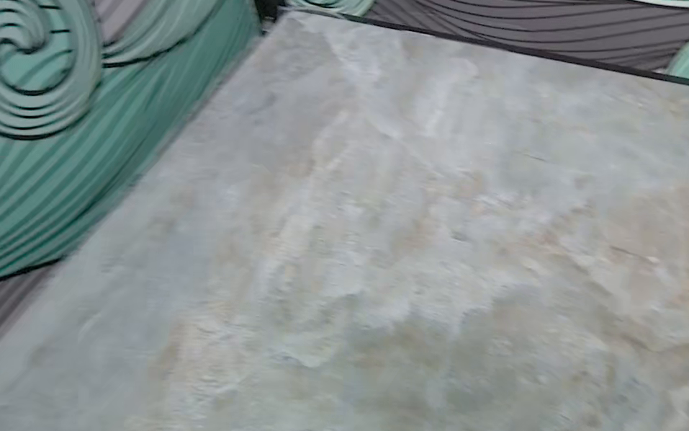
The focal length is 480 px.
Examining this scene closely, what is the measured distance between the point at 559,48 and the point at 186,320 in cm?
42.6

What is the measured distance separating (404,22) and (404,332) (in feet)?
1.212

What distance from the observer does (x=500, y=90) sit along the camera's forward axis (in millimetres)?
438

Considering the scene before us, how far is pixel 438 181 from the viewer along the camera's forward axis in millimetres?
380

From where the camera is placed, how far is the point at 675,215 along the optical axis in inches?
12.83

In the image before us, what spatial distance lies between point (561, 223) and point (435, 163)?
0.112 metres

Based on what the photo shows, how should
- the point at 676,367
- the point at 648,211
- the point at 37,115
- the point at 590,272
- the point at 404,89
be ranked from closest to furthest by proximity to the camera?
the point at 676,367
the point at 590,272
the point at 648,211
the point at 37,115
the point at 404,89

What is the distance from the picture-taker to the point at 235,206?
391mm

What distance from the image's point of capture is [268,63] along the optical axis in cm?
50.2

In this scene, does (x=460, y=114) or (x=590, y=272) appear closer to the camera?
(x=590, y=272)

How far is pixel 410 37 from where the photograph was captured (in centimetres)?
50.8

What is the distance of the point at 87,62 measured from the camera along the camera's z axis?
427mm

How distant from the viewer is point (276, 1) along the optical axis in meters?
0.589

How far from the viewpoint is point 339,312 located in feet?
1.059

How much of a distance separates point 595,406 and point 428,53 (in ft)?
1.146

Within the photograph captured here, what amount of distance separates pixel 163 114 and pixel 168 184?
0.368 ft

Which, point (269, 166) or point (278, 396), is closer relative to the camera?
point (278, 396)

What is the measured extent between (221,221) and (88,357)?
0.110 meters

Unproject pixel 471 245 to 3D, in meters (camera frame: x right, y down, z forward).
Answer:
(0.092, 0.020, 0.338)

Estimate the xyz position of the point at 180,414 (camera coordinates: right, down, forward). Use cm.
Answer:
(-8.6, 10.3, 30.0)

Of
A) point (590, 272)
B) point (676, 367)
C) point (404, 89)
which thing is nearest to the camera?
point (676, 367)

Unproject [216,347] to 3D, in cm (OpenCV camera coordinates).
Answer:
(-7.3, 7.5, 32.3)
